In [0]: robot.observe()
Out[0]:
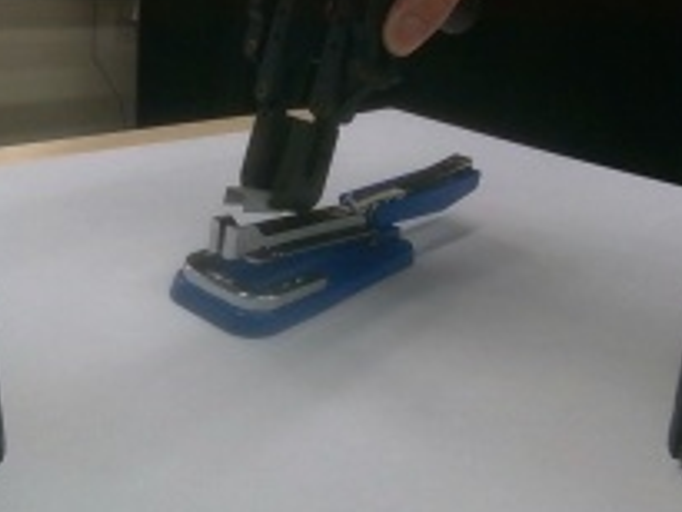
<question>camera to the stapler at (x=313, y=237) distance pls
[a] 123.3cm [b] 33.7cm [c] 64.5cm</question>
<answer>b</answer>
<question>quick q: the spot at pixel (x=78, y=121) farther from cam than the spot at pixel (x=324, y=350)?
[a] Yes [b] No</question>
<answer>a</answer>
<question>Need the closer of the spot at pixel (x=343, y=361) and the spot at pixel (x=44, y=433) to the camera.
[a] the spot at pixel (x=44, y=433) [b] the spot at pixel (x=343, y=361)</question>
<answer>a</answer>
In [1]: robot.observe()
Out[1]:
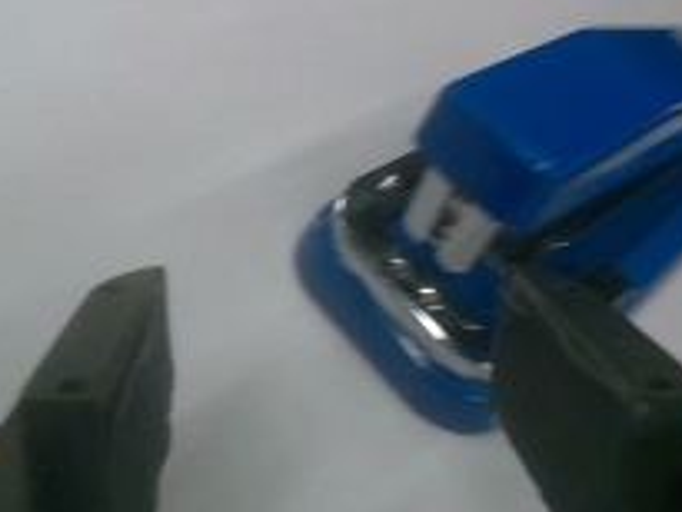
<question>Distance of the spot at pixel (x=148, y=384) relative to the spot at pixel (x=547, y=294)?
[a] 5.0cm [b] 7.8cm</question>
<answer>a</answer>
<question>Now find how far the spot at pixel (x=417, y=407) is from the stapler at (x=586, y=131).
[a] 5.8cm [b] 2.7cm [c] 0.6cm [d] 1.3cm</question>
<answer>a</answer>
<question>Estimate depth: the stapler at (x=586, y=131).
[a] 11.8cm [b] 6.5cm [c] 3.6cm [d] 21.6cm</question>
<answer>a</answer>
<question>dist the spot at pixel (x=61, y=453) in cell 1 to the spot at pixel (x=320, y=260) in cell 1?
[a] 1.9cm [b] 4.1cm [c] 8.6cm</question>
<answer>c</answer>
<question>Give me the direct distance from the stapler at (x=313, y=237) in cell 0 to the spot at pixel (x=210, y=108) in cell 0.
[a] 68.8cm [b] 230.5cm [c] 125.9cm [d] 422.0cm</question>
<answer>c</answer>
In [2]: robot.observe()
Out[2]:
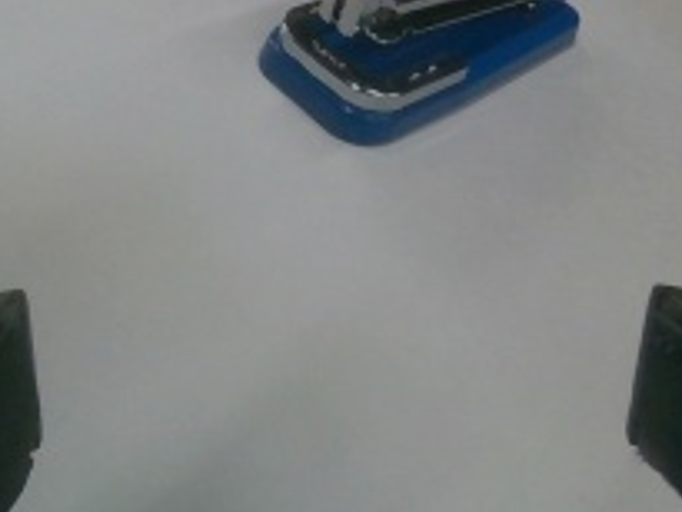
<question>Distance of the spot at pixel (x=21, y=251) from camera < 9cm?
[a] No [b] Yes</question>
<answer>a</answer>
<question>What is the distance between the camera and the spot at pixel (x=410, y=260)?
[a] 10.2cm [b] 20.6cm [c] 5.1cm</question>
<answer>b</answer>
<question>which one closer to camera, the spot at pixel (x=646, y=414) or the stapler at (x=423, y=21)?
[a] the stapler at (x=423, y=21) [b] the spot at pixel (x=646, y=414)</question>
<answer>b</answer>
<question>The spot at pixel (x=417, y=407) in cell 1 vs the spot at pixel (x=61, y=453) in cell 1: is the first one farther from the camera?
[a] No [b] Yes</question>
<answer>b</answer>
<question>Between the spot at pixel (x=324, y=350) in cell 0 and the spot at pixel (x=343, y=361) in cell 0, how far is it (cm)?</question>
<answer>1.0cm.</answer>
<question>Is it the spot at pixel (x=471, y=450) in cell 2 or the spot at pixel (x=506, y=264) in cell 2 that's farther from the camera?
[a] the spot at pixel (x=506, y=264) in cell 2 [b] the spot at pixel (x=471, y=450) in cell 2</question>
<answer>a</answer>
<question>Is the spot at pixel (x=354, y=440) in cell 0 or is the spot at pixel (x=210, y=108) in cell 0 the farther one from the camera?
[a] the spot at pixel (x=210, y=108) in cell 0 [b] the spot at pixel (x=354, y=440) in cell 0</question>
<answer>a</answer>
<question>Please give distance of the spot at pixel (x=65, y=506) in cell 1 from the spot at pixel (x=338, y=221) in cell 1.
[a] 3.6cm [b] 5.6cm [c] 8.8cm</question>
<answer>c</answer>
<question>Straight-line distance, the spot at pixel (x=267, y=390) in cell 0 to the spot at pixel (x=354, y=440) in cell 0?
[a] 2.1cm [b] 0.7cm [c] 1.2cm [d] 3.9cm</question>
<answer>d</answer>
